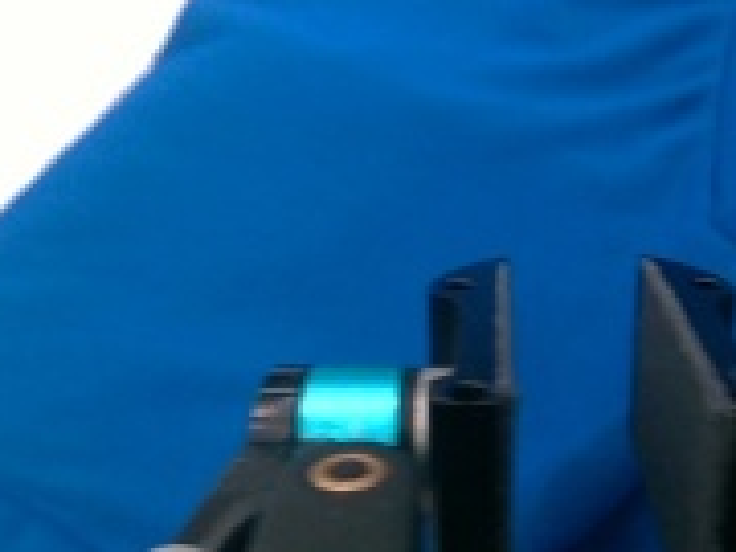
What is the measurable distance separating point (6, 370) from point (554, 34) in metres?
0.120

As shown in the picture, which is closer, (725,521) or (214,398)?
(725,521)

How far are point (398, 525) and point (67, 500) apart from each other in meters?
0.100

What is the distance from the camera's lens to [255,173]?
7.00 inches

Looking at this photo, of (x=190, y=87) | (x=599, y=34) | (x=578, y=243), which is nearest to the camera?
(x=578, y=243)

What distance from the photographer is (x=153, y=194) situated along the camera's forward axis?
18.1 centimetres

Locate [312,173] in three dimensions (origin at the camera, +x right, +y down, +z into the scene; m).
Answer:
(-0.010, -0.019, 0.174)

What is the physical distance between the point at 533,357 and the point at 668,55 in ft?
0.233

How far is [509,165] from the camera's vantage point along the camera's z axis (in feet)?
0.525

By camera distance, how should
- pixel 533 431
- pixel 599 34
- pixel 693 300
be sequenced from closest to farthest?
pixel 693 300 → pixel 533 431 → pixel 599 34

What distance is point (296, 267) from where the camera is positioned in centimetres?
16.6

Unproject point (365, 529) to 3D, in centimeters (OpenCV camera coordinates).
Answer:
(0.0, 1.9, 6.6)

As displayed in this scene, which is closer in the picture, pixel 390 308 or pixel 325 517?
pixel 325 517

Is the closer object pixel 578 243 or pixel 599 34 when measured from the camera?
pixel 578 243

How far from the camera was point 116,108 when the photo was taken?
0.196 m

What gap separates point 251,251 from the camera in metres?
0.170

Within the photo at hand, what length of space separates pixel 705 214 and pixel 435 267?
0.047 m

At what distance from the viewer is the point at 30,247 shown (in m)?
0.182

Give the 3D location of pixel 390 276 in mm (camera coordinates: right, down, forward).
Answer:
(4, 0, 158)

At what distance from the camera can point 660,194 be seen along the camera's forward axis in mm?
146

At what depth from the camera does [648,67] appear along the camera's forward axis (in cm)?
16.5

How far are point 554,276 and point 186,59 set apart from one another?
9.9 cm

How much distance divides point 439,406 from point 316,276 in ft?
0.298
